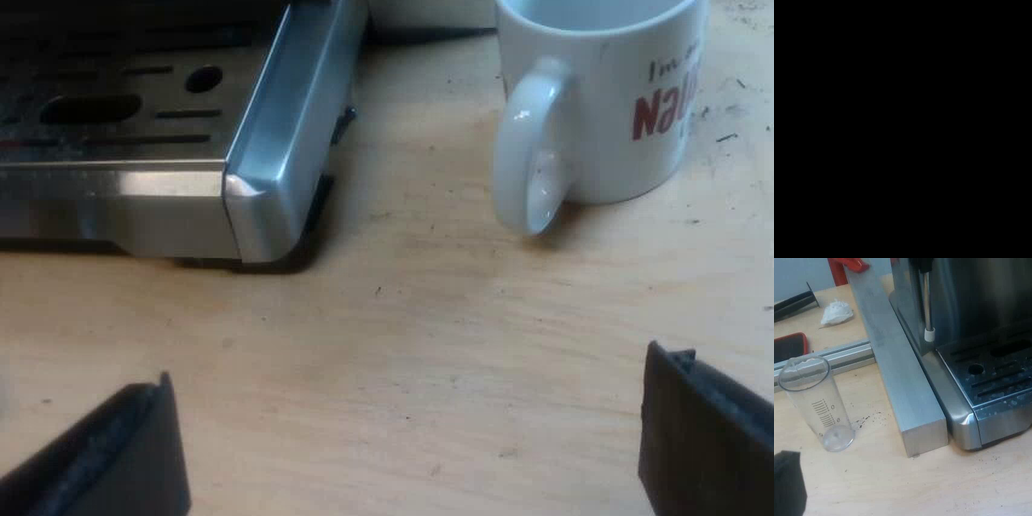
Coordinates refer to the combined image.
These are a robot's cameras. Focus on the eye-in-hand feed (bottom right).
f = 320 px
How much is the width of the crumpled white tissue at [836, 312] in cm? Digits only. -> 5.3
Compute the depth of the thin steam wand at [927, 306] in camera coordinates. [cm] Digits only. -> 37.6
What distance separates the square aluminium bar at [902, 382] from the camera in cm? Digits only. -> 40.0
